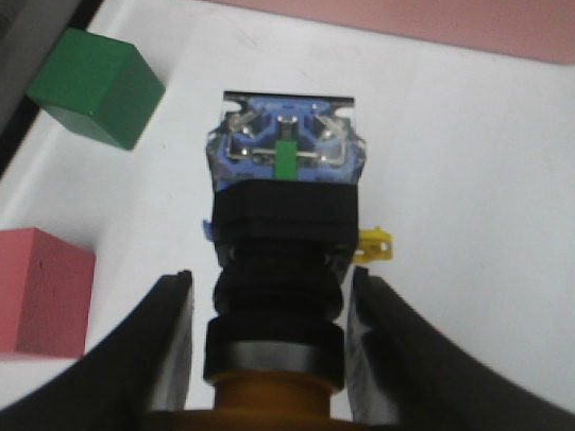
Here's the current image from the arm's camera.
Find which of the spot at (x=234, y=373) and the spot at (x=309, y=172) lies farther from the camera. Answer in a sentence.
The spot at (x=309, y=172) is further away.

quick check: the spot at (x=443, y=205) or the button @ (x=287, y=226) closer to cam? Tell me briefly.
Looks like the button @ (x=287, y=226).

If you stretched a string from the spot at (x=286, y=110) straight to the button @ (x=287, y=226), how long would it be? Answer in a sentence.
That's roughly 3.1 centimetres.

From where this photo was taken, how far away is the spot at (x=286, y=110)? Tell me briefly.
12.8 centimetres from the camera.

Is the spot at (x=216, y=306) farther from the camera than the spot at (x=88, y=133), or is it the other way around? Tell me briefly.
the spot at (x=88, y=133)

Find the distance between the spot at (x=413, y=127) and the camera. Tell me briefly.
Approximately 29.6 centimetres.

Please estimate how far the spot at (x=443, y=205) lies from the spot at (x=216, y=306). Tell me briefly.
Estimated: 19.1 centimetres.

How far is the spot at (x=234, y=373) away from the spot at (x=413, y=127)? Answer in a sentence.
I'd say 22.5 centimetres.

